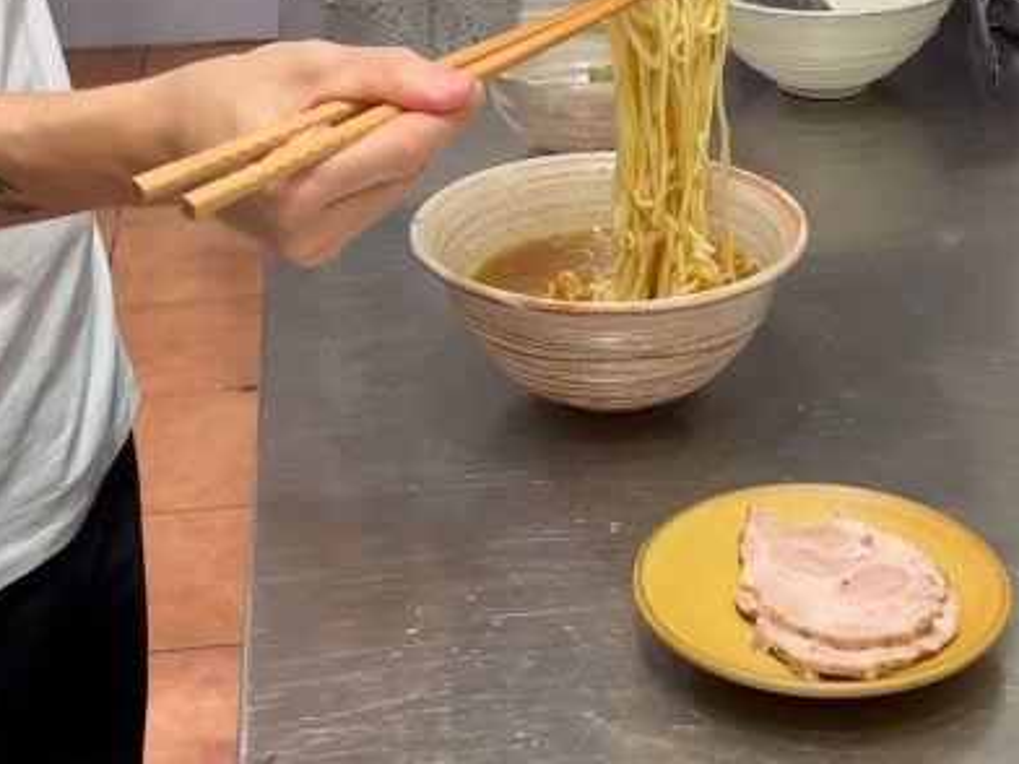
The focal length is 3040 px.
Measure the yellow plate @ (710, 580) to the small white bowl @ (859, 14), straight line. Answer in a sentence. The segment joining the yellow plate @ (710, 580) and the small white bowl @ (859, 14) has a length of 0.62 m.
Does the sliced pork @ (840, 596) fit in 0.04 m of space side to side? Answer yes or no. No
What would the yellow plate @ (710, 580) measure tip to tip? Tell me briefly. Lengthwise, the yellow plate @ (710, 580) comes in at around 0.18 m.
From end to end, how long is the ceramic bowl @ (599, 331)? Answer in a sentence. The span of the ceramic bowl @ (599, 331) along its longest direction is 0.18 m.
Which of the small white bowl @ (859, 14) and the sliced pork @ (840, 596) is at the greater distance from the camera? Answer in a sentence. Of the small white bowl @ (859, 14) and the sliced pork @ (840, 596), the one sitting further away is the small white bowl.
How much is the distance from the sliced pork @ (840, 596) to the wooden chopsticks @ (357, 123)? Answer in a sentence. The sliced pork @ (840, 596) and the wooden chopsticks @ (357, 123) are 0.31 m apart.
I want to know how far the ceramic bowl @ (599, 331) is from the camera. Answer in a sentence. The picture puts the ceramic bowl @ (599, 331) at a depth of 1.53 m.
